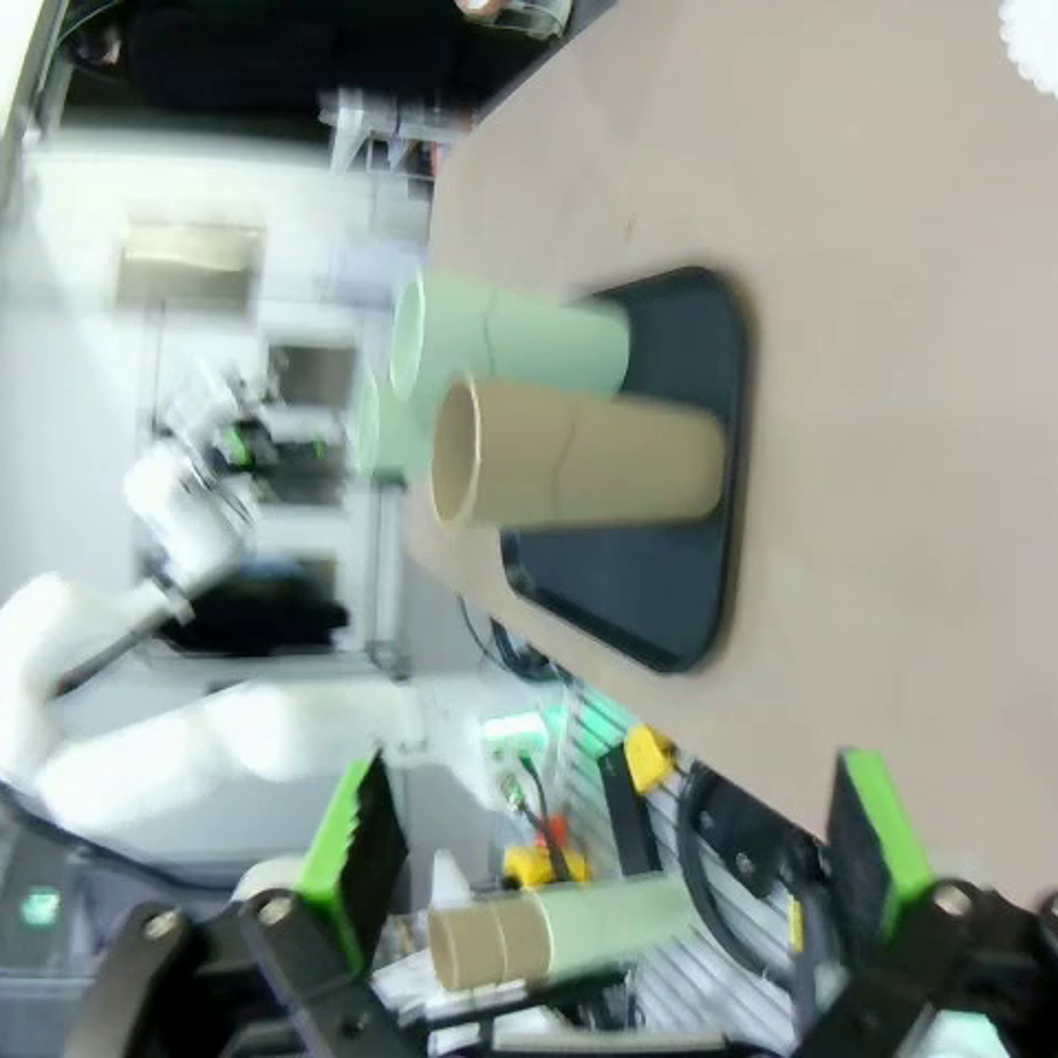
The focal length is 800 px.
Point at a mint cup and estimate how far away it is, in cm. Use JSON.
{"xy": [457, 329], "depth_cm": 49.1}
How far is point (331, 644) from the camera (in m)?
4.201
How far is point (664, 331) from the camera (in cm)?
51.7
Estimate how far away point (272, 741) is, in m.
0.806
